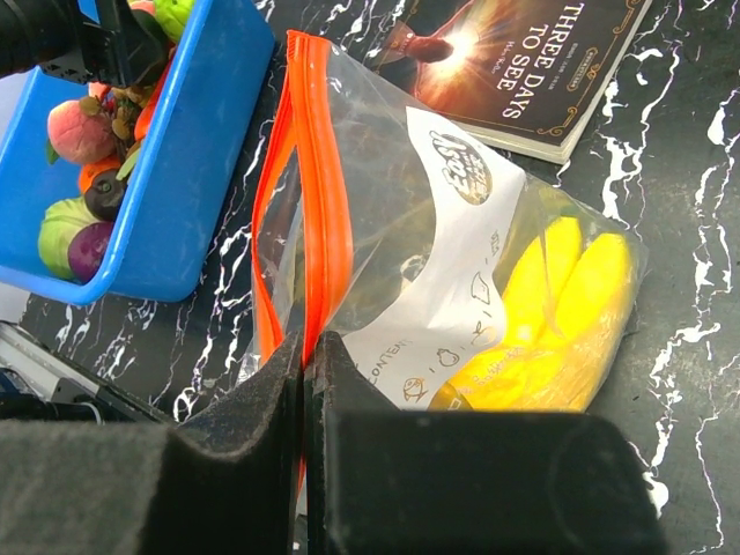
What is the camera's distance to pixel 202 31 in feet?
1.50

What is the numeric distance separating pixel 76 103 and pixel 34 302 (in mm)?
306

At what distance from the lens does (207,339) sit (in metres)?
0.50

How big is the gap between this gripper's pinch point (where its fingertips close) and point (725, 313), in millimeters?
282

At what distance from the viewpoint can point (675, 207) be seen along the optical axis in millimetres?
340

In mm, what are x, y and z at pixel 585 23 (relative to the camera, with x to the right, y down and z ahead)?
(166, -197, 399)

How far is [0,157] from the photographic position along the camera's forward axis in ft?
1.85

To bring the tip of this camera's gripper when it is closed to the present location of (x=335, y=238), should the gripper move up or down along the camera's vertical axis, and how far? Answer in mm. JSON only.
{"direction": "up", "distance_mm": 28}

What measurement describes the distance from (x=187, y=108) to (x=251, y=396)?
0.44 metres

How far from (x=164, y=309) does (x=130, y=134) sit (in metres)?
0.20

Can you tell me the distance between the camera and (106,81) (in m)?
0.43

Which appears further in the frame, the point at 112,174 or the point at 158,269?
the point at 112,174

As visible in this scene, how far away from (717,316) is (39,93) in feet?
2.36

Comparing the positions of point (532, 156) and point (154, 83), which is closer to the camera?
point (532, 156)

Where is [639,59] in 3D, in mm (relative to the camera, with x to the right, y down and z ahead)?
(197, -160, 379)

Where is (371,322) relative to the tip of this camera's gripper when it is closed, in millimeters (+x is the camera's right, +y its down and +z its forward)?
(19, -7, -11)

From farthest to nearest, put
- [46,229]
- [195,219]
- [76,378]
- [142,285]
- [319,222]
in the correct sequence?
1. [76,378]
2. [46,229]
3. [195,219]
4. [142,285]
5. [319,222]

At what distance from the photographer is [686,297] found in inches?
12.68

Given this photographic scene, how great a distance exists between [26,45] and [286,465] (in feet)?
1.37

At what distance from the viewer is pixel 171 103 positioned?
0.43 m

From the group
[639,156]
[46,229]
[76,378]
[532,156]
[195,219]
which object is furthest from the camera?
[76,378]

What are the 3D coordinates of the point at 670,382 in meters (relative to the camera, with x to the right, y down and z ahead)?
(0.181, 0.063, 0.313)

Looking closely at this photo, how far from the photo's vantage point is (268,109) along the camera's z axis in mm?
553

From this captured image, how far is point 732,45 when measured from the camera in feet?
1.16

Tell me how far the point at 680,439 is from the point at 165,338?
1.515ft

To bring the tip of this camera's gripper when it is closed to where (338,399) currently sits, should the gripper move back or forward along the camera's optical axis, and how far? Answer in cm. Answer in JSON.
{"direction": "back", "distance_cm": 5.7}

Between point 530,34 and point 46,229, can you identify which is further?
point 46,229
